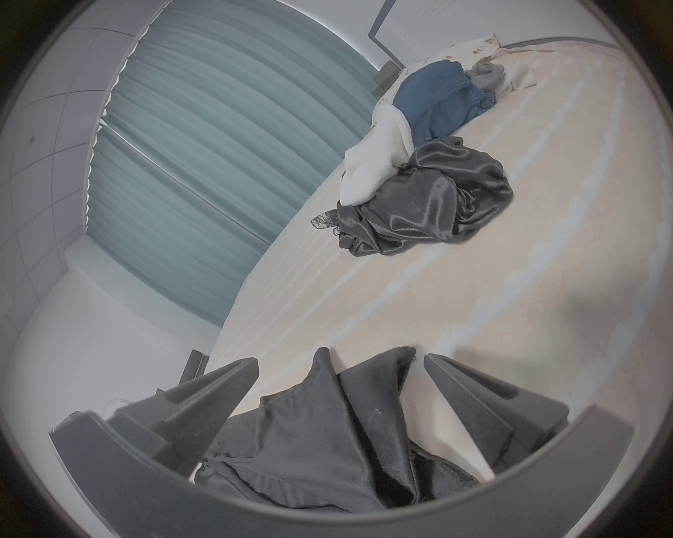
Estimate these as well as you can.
Query: Need depth of pixel (271, 210) from the camera. (Unit: m)
Result: around 1.481 m
Query: How far apart are pixel (248, 315) and pixel (279, 350) in real space, point to point? (Unit: m)
Result: around 0.415 m
Query: What's the camera's distance to pixel (248, 315)? (Unit: m)
Result: around 0.633 m
Query: Figure out whether pixel (279, 350) or pixel (267, 298) is nearer the camera.
Result: pixel (279, 350)
Query: Taking depth into account, what's the distance between pixel (271, 210) and pixel (291, 126)? (Unit: m)
Result: around 0.701 m
Query: Need depth of pixel (291, 126) from the camera. (Unit: m)
Result: around 1.137 m
Query: Report the depth value at pixel (208, 224). (Unit: m)
Result: around 1.445 m
Query: From the camera, how far is pixel (379, 227)? (Unit: m)
Result: around 0.212 m
